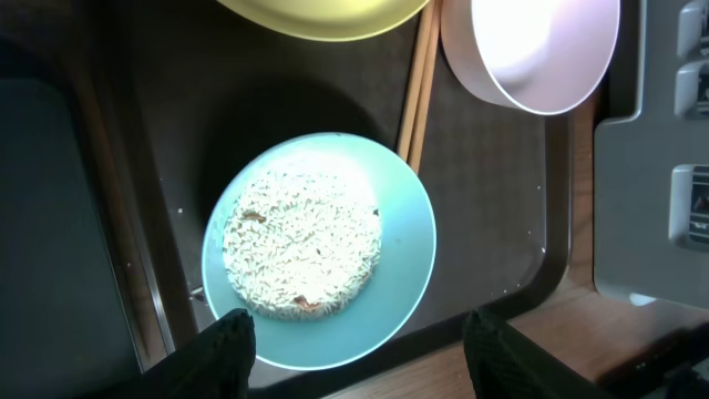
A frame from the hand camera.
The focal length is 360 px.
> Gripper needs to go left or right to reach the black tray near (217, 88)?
left
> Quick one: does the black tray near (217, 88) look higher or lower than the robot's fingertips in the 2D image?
higher
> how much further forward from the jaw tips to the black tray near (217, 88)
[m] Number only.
0.125
